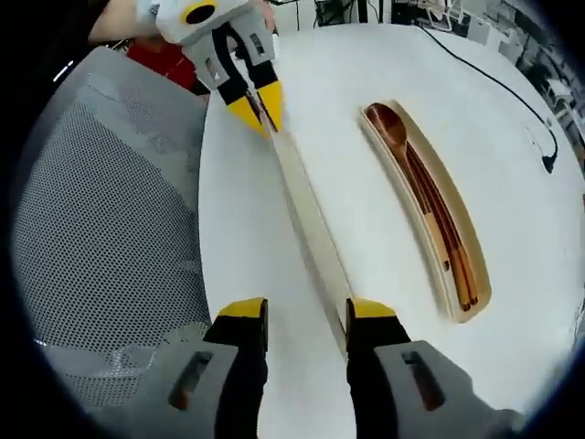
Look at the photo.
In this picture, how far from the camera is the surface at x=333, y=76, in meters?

0.238 meters or so.

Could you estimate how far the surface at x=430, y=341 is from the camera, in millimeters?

I'd estimate 120 millimeters.

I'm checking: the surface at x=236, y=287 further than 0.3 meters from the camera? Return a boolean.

false

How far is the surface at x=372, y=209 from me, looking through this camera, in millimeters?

The surface at x=372, y=209 sits about 168 millimeters away.

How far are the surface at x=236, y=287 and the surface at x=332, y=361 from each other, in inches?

Roughly 4.4 inches in a straight line.

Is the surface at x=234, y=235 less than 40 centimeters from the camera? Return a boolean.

true

